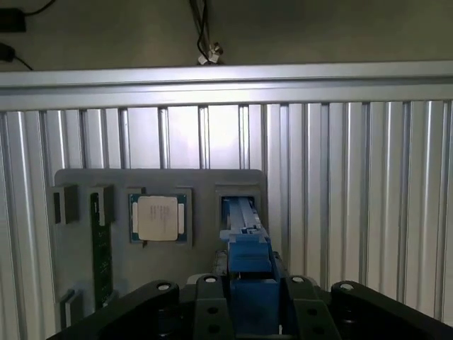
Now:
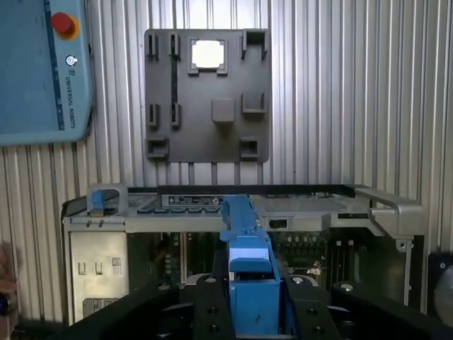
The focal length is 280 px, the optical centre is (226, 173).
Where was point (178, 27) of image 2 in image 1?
[111, 166]
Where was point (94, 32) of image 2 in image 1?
out of view
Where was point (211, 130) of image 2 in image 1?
hidden
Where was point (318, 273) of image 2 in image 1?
out of view
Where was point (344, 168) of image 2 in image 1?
out of view
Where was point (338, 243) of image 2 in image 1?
out of view
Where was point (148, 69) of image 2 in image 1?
[63, 235]
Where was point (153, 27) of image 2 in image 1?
[72, 165]
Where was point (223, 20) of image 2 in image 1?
[186, 152]
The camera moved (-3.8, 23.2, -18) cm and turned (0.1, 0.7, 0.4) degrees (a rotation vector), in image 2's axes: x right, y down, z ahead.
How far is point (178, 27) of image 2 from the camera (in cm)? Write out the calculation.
In image 1: (111, 166)
Lens distortion: small
Without the rotation = (111, 166) rotated by (-0.1, -0.7, -0.4) degrees = (107, 167)
Parallax in y = 167 - 27 = 140 px
Pixels from centre = 167 - 173 = -6 px
Depth = (focal length * move down - pixels from centre * move ahead) / parallax = (280 * 23.2 - (-6) * (-18)) / 140 = (6496 - 108) / 140 = 6388 / 140 = 45.6 cm
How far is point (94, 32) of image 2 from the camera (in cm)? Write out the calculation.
In image 1: out of view, so can't triangulate
Estimated depth: about 45.3 cm
